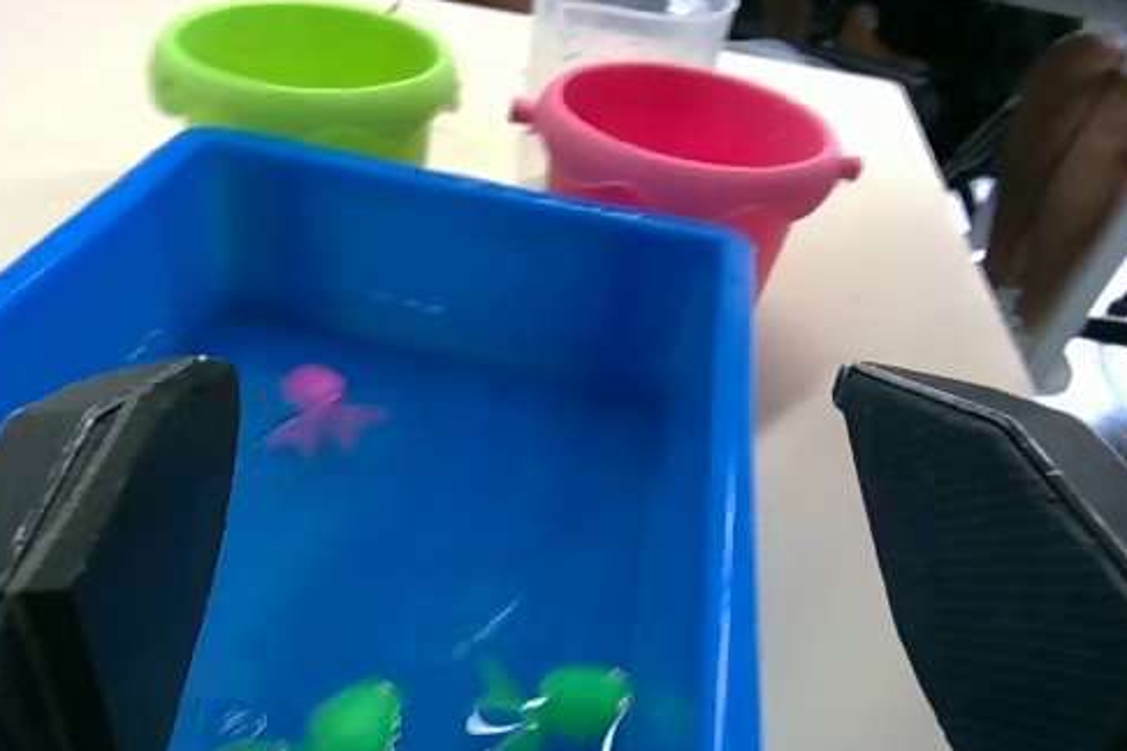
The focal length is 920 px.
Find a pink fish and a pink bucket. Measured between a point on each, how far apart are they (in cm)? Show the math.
Pink fish: at (311, 390), depth: about 31.2 cm
Pink bucket: at (713, 130), depth: about 38.1 cm
Offset across the image: about 19.1 cm
Depth offset = 38.1 - 31.2 = 6.9 cm
Total distance = sqrt(offset across the image^2 + depth offset^2) = sqrt(19.1^2 + 6.9^2) = 20.3 cm
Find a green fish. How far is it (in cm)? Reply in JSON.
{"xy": [353, 733], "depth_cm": 19.8}
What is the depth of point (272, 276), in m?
0.32
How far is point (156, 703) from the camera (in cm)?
7.3
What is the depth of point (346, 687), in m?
0.22
